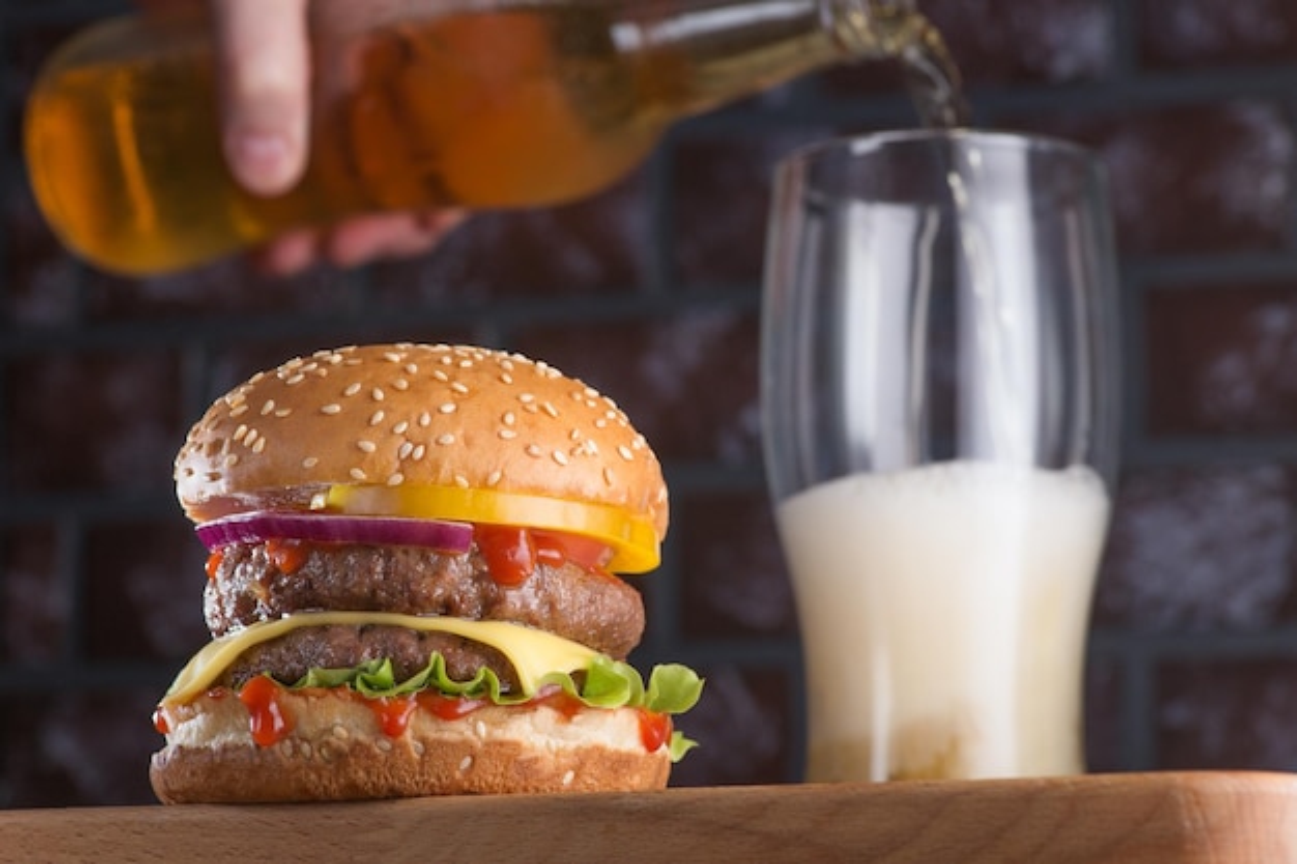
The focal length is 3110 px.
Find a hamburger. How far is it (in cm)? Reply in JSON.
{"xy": [419, 585], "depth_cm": 66.9}
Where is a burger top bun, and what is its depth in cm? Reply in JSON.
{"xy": [415, 432], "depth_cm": 67.5}
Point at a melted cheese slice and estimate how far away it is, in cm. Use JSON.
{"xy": [490, 632], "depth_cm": 66.7}
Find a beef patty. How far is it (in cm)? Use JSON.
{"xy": [419, 589], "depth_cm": 66.8}
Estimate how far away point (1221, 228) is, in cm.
99.7
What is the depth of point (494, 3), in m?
0.848
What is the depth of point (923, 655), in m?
0.787
